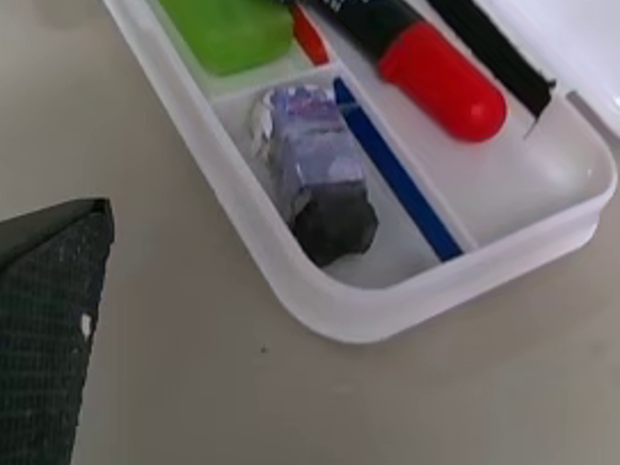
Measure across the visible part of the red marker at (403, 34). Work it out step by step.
Real size ≈ 1.5 cm
Endpoints: (377, 62), (420, 17)
Size in pixels = √((420 − 377)² + (62 − 17)²) = 62 px
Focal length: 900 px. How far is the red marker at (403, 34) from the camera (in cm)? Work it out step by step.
Depth = focal length × real size / size in pixels = 900 × 1.5 / 62 = 21.8 cm
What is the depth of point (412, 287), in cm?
17.4
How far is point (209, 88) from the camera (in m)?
0.208
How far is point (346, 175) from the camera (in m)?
0.189
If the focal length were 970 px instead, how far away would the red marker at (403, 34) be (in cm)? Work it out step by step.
Depth = focal length × real size / size in pixels = 970 × 1.5 / 62 = 23.5 cm
